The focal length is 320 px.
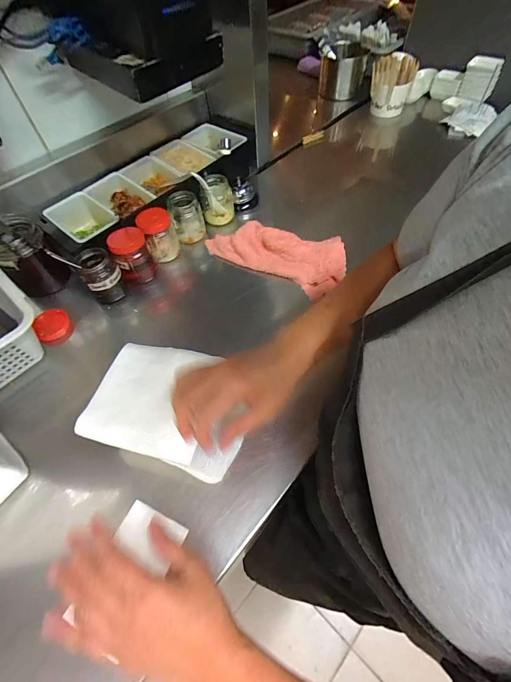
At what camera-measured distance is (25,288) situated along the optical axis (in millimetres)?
603

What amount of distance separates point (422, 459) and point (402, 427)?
0.023 m

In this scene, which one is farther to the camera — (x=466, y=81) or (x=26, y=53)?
(x=466, y=81)

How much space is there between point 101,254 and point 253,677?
0.599 m

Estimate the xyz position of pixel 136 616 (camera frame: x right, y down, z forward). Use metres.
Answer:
(-0.090, 0.209, 0.241)

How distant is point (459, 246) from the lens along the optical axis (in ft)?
0.729

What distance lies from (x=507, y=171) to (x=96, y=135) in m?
0.737

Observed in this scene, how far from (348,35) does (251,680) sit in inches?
55.55

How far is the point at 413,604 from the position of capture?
0.193 m

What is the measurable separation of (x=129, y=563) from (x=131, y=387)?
0.192m

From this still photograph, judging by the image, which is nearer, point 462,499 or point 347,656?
point 462,499

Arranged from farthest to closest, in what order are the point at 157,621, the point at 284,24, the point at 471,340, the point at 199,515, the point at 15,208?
the point at 284,24 > the point at 15,208 > the point at 199,515 > the point at 157,621 > the point at 471,340

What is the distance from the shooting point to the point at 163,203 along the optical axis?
63.2 centimetres

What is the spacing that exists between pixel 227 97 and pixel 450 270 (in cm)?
80.5

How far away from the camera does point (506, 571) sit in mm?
152

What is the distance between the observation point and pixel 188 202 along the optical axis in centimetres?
64.2

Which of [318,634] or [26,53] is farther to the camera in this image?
[318,634]

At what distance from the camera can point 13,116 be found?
54.8 cm

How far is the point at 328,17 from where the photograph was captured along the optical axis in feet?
3.938

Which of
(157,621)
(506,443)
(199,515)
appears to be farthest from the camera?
(199,515)

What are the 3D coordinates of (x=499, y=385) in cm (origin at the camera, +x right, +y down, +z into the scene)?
(13.4, 2.5, 17.4)

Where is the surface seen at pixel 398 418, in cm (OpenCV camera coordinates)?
(9.9, 5.4, 22.0)

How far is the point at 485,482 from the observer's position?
168mm
